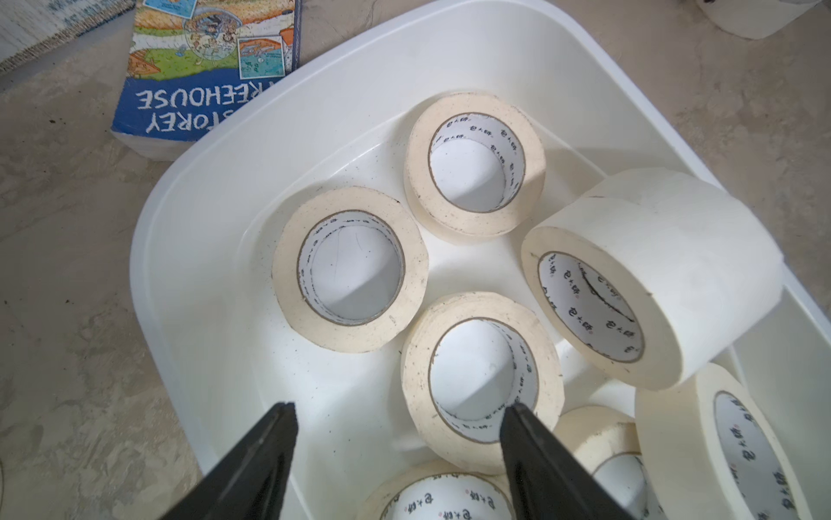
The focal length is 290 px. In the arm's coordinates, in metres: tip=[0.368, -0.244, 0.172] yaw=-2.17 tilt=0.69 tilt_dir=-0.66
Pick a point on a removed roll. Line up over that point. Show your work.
Removed roll: at (719, 468)
Going straight down, the gripper lands at: (395, 361)
Offset right in the picture ~ 0.182 m
Offset up in the picture ~ -0.048 m
Picture right, in the arm's axes = (cos(yaw), sin(yaw)) = (cos(-2.17), sin(-2.17)) = (-0.564, -0.826)
Picture up, in the arm's axes = (-sin(yaw), cos(yaw)) = (0.826, -0.564)
Move = offset right * picture right + offset up * picture up = 0.182 * (-0.564, -0.826) + (-0.048) * (0.826, -0.564) = (-0.142, -0.123) m
New position = tip + move = (0.368, -0.244) + (-0.142, -0.123) = (0.226, -0.367) m
Distance to move = sqrt((-0.142)**2 + (-0.123)**2) = 0.188 m
Lined up before the move (within 0.02 m)? 0.188 >= 0.02, so no
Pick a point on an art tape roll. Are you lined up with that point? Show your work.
Art tape roll: at (350, 268)
Going straight down, the gripper lands at: (395, 361)
Offset right in the picture ~ -0.039 m
Offset up in the picture ~ 0.071 m
Picture right, in the arm's axes = (cos(yaw), sin(yaw)) = (cos(-2.17), sin(-2.17)) = (-0.564, -0.826)
Picture up, in the arm's axes = (-sin(yaw), cos(yaw)) = (0.826, -0.564)
Move = offset right * picture right + offset up * picture up = -0.039 * (-0.564, -0.826) + 0.071 * (0.826, -0.564) = (0.081, -0.008) m
New position = tip + move = (0.368, -0.244) + (0.081, -0.008) = (0.449, -0.252) m
Distance to move = sqrt(0.081**2 + (-0.008)**2) = 0.081 m
Lined up (within 0.02 m)? 0.081 >= 0.02, so no
